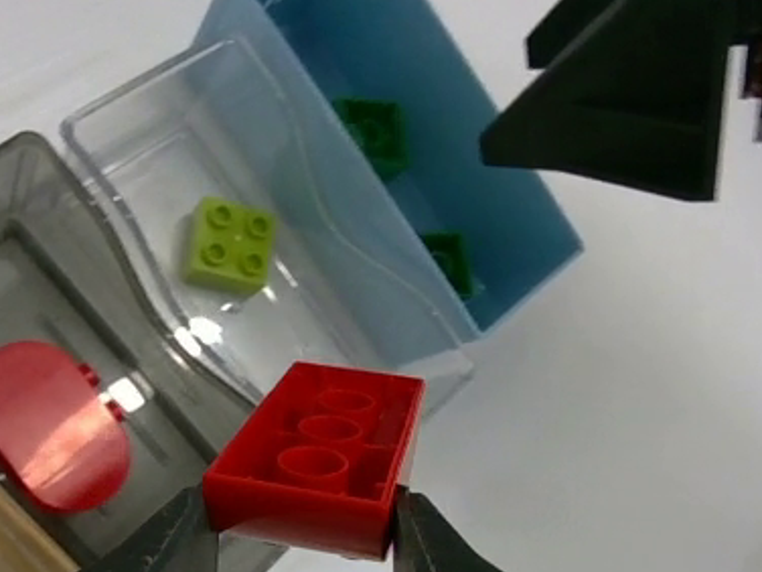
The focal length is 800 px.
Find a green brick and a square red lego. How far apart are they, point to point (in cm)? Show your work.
Green brick: pixel (232, 244), depth ≈ 32.6 cm
Square red lego: pixel (313, 469), depth ≈ 14.8 cm
Difference in the image plane ≈ 8.8 cm
Depth difference = 32.6 - 14.8 = 17.8 cm
Total distance = √(difference in the image plane² + depth difference²) = √(8.8² + 17.8²) = 19.9 cm
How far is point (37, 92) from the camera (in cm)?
31.9
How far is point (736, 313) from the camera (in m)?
0.490
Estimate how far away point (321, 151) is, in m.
0.310
